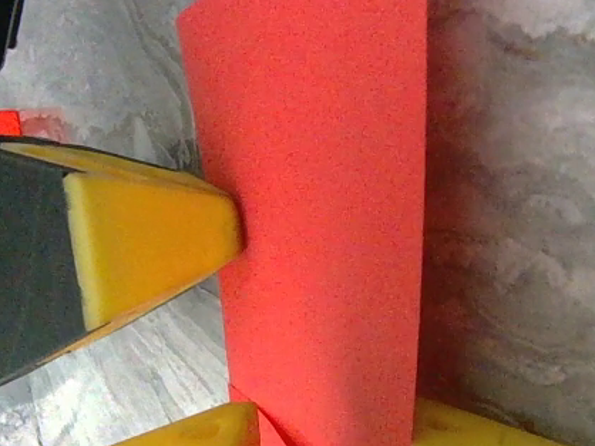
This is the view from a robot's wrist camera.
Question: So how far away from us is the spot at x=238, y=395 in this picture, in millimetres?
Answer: 159 millimetres.

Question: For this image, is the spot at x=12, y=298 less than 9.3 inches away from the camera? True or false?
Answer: True.

